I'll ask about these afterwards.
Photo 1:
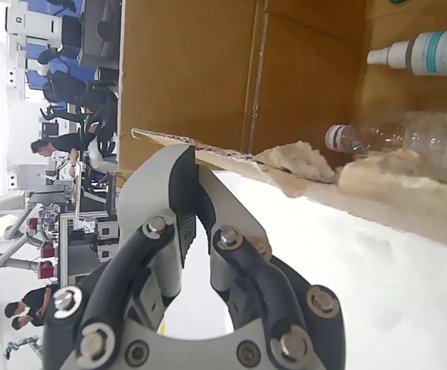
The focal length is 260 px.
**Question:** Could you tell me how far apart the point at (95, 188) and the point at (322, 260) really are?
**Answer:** 3.09 m

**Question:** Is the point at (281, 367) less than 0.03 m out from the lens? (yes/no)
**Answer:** no

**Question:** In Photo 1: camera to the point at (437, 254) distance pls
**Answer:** 0.27 m

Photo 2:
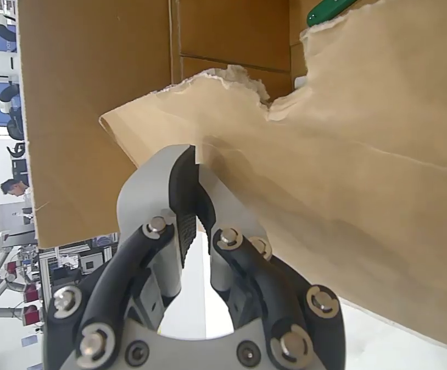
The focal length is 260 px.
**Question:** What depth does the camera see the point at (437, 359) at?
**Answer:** 0.24 m

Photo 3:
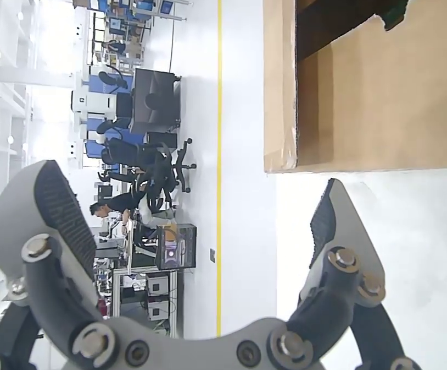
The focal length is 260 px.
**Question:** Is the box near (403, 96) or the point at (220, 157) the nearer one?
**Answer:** the box near (403, 96)

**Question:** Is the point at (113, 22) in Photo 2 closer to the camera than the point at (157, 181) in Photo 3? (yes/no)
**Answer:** yes

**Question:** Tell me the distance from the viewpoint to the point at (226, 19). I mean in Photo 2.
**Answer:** 0.26 m

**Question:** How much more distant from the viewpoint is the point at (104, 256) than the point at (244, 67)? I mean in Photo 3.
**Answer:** 0.97 m

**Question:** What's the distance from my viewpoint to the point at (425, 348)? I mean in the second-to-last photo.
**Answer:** 0.25 m

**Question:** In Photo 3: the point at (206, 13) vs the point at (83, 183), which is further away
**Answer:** the point at (83, 183)

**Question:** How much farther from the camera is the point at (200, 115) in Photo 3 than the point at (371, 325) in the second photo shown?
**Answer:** 2.66 m

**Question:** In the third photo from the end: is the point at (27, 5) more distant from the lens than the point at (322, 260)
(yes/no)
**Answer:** yes

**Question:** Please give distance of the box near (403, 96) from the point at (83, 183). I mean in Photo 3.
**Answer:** 7.90 m

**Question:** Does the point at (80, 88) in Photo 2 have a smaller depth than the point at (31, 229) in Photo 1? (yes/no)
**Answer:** yes

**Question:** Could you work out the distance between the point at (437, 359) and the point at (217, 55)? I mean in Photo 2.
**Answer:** 0.35 m

